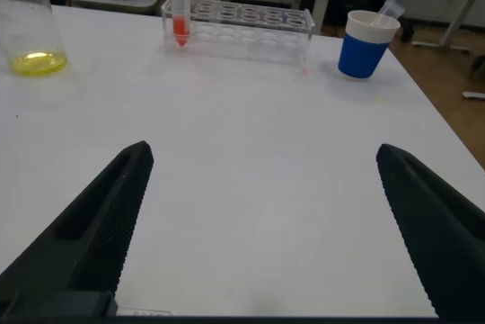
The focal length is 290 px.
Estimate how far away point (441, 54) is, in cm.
262.6
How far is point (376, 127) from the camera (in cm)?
40.0
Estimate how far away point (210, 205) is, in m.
0.28
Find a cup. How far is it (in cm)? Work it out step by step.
Position in the image: (367, 39)
Opposite edges: (343, 40), (384, 49)
Span in the image = √((384 − 343)² + (49 − 40)²) = 42 px
Physical span ≈ 6.3 cm
Depth = focal length × physical span ÷ span in the image = 290 × 6.3 ÷ 42 = 43.5 cm
